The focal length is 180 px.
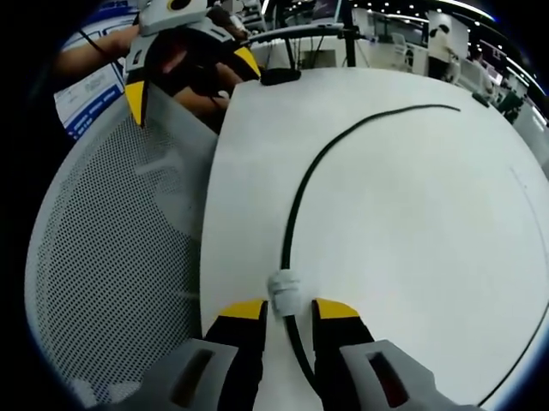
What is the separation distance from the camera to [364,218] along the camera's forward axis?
14.9cm

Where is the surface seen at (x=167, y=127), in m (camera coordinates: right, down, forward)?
(-0.160, -0.119, 0.194)

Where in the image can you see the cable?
(292,223)

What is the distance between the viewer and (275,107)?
0.921 feet

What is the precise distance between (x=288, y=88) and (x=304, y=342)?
0.424m

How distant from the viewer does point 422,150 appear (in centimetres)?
17.9

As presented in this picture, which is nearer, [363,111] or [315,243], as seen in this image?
[315,243]

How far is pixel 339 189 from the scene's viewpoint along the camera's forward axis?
6.64 inches

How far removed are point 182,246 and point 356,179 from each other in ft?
0.657

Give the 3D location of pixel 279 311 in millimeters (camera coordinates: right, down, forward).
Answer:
(-2, 66, 110)

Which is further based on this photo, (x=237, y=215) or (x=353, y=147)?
(x=353, y=147)

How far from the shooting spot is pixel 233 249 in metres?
0.156

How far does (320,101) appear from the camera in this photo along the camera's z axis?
27.1 centimetres

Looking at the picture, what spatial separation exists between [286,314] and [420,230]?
0.446 ft

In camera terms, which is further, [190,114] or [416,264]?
[190,114]

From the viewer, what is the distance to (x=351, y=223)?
14.9cm

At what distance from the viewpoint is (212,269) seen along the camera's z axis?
149 millimetres

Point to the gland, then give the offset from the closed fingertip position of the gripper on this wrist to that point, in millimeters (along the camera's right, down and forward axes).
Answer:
[283,293], offset (-4, -8, -11)

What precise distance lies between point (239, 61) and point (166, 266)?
0.806ft
